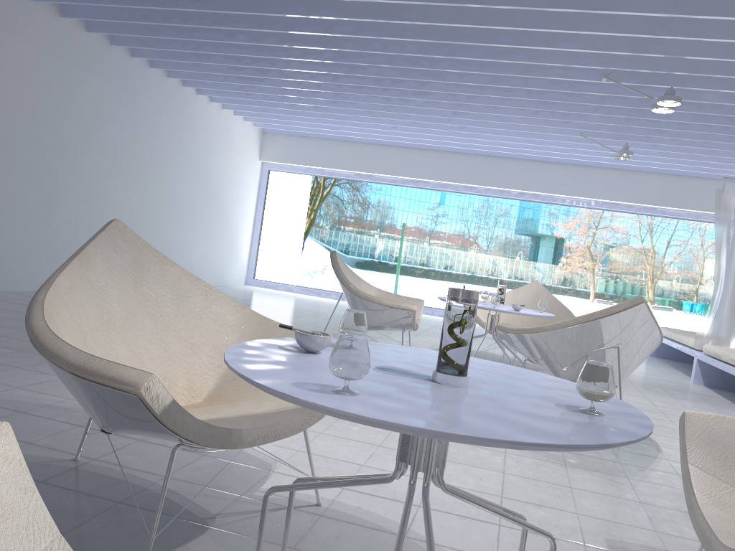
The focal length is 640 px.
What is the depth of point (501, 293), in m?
4.52
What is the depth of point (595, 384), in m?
1.12
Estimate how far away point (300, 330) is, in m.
1.37
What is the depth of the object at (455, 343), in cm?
124.8
